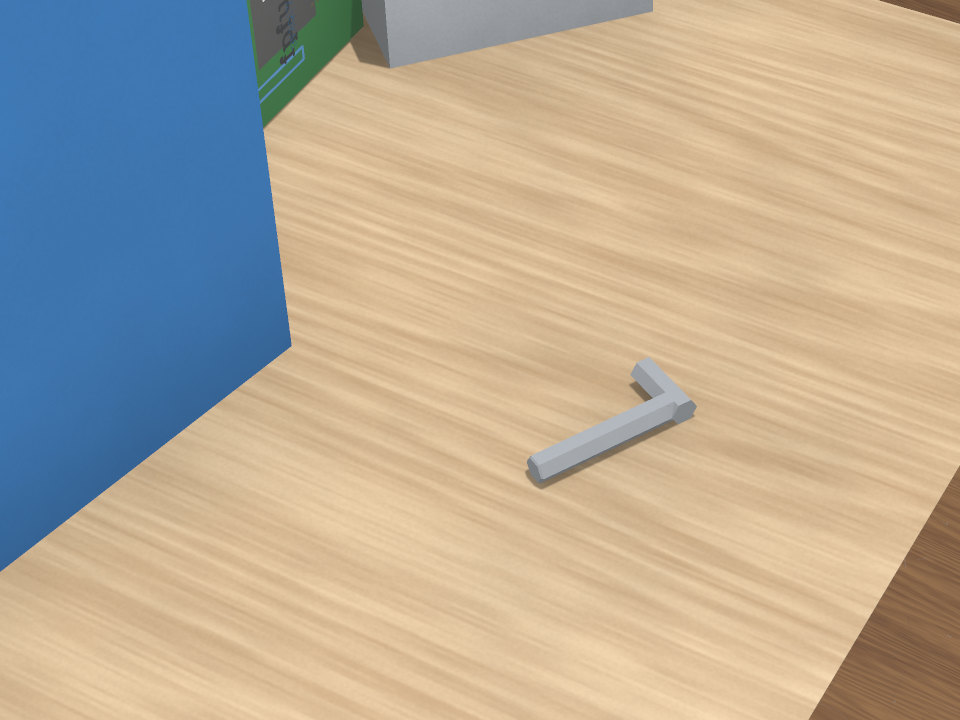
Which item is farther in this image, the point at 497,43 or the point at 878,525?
the point at 497,43

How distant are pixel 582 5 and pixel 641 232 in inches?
3.10

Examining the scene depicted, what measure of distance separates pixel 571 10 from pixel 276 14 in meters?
0.076

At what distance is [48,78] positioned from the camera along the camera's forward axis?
0.383 metres

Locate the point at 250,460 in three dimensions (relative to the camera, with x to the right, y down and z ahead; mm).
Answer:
(-46, 20, 451)

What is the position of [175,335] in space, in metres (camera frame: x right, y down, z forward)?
(-0.060, -0.005, 0.442)

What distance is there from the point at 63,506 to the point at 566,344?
0.109 meters

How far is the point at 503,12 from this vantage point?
54.3 cm

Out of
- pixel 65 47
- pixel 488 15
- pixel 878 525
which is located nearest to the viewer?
pixel 65 47

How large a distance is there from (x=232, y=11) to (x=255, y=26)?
0.098 metres

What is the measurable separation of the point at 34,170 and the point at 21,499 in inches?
2.78

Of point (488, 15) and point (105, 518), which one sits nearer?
point (105, 518)

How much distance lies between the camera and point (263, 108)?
52.4 cm

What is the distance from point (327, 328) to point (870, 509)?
0.398 ft

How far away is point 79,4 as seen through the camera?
381mm

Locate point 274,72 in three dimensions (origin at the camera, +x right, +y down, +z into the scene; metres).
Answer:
(-0.048, -0.067, 0.524)

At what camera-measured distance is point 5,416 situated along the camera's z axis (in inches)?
16.26

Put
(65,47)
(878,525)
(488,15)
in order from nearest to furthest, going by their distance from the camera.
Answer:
(65,47) < (878,525) < (488,15)

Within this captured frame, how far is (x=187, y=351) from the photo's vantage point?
0.447 meters

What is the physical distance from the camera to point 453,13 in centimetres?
53.8

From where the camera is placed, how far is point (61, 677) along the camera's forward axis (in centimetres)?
41.3

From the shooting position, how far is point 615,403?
0.459 metres

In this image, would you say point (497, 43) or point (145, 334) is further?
point (497, 43)
